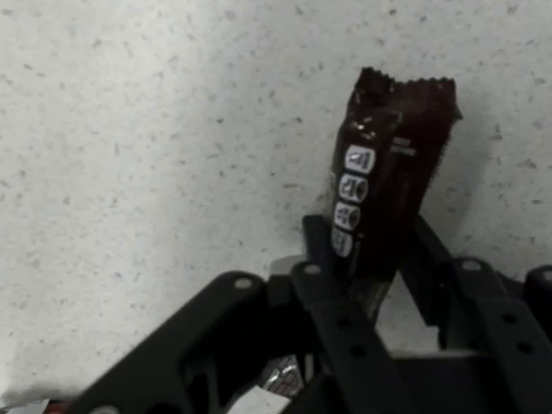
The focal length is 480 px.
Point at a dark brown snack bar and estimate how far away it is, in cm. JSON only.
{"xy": [404, 113], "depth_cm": 12.3}
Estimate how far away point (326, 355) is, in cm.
8.7
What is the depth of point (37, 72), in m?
0.148
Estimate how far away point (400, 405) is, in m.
0.073
